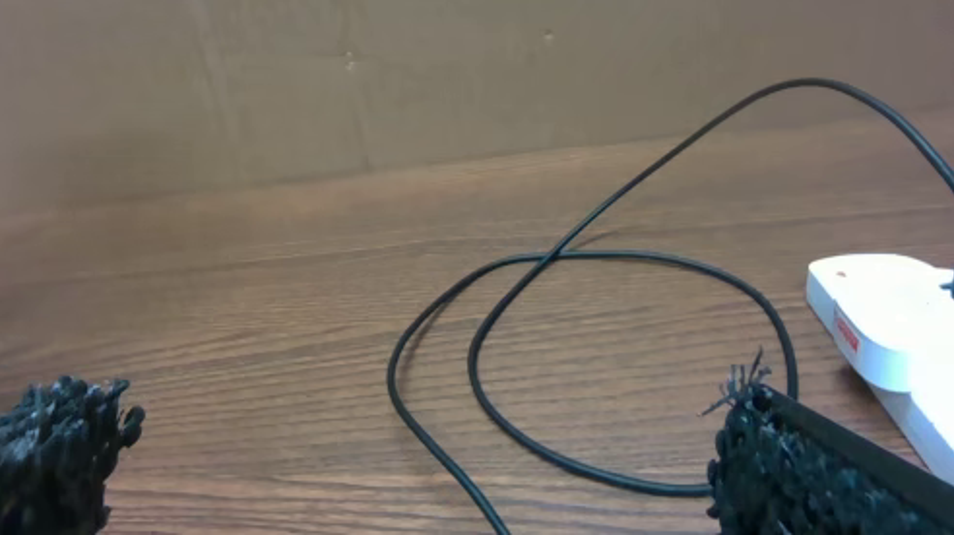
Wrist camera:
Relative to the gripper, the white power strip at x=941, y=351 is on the right.
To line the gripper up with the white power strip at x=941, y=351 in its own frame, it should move 213 mm right and 100 mm down.
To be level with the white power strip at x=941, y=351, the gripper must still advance 136 mm.
